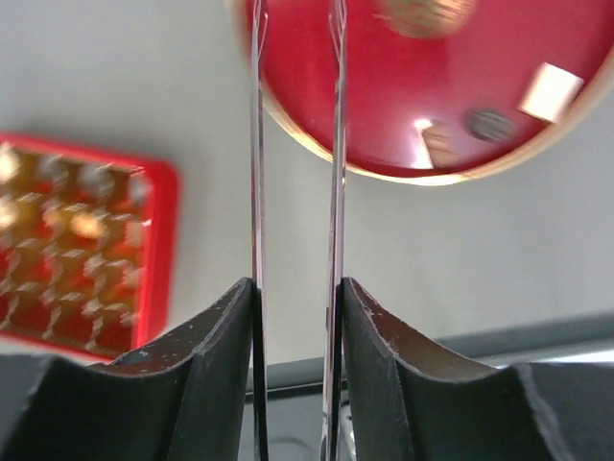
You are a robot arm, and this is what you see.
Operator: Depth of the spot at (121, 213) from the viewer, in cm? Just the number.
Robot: 34.6
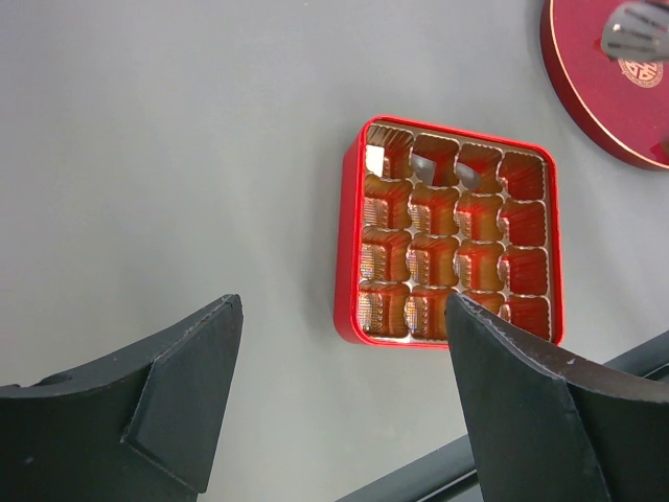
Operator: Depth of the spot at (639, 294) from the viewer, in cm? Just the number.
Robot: 43.8
